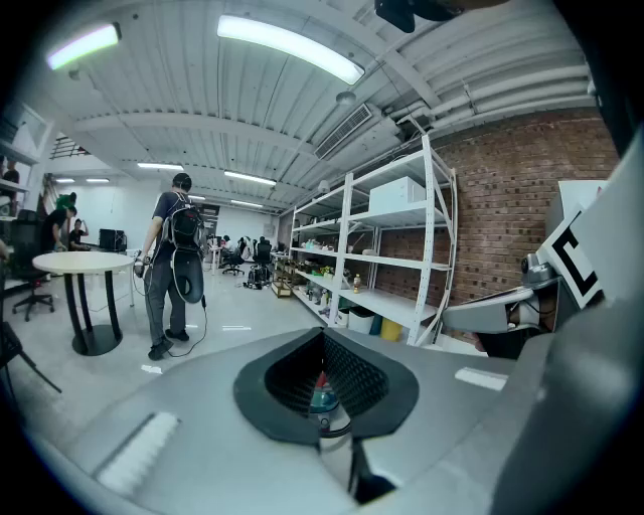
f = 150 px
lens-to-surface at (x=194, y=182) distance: 3.91 meters
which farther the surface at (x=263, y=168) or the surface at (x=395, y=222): the surface at (x=263, y=168)
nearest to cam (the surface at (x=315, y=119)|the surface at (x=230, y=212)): the surface at (x=315, y=119)
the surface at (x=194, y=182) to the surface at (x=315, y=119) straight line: 4.67 meters
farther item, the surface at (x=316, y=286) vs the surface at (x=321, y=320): the surface at (x=316, y=286)
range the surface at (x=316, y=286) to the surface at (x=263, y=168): 3.10 meters
